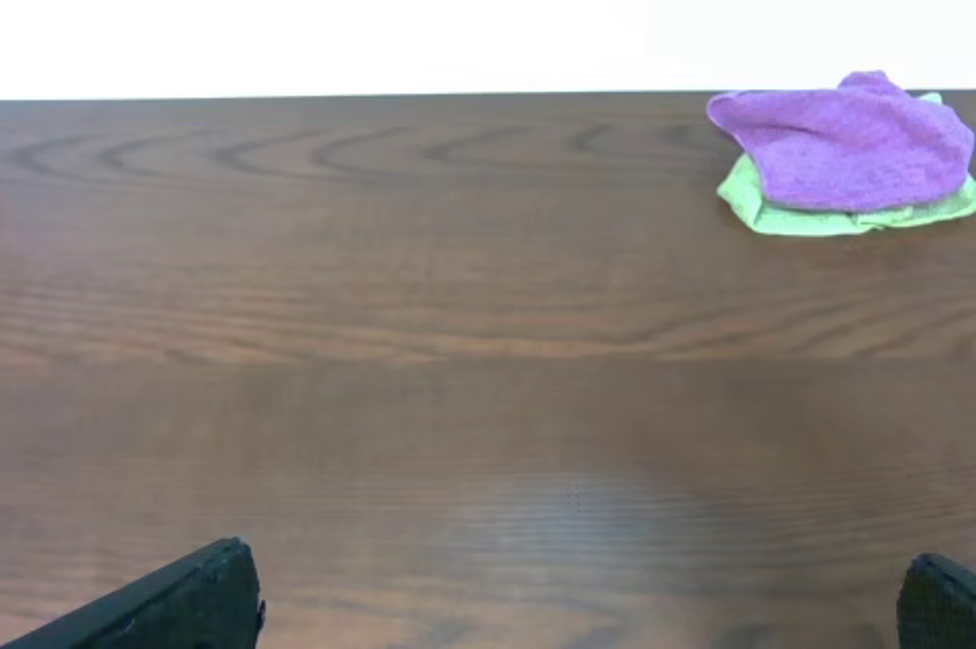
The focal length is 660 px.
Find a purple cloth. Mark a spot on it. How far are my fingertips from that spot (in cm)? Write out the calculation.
Where the fingertips would meet: pixel (572, 603), depth ≈ 9.5 cm
Purple cloth: pixel (858, 150), depth ≈ 54.2 cm
Forward = object depth − fingertip depth = 54.2 − 9.5 = 44.7 cm
Right of the fingertips ≈ 23.5 cm
Down from the fingertips ≈ -20.8 cm
Straight-line distance = √(forward² + right² + down²) = √(44.7² + 23.5² + (-20.8)²) = 54.6 cm
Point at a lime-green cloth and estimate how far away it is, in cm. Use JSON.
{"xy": [772, 219], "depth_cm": 54.2}
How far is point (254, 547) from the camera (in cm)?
38.1
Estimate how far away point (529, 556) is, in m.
0.377
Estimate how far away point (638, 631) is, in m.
0.351
